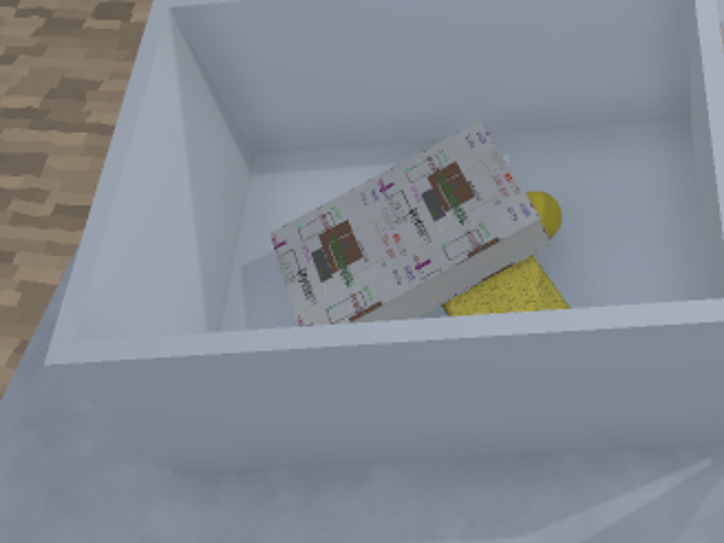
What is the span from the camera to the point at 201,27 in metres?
0.77

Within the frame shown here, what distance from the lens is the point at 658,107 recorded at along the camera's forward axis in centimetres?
78.0

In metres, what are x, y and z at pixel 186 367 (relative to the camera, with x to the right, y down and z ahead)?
(-0.097, 0.055, 0.600)

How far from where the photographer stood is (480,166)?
0.74 metres

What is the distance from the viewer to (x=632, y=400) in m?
0.59

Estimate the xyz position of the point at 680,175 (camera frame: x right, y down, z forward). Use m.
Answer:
(0.250, -0.076, 0.759)

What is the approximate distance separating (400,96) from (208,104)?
0.481ft

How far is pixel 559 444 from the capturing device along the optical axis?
658mm

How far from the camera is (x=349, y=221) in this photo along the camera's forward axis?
2.509 ft

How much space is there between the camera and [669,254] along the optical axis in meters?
0.72

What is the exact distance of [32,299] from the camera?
2141 millimetres

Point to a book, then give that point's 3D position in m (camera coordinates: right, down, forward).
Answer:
[409,237], at (0.035, -0.025, 0.727)

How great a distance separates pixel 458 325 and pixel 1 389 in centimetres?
166.0

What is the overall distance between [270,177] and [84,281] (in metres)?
0.26
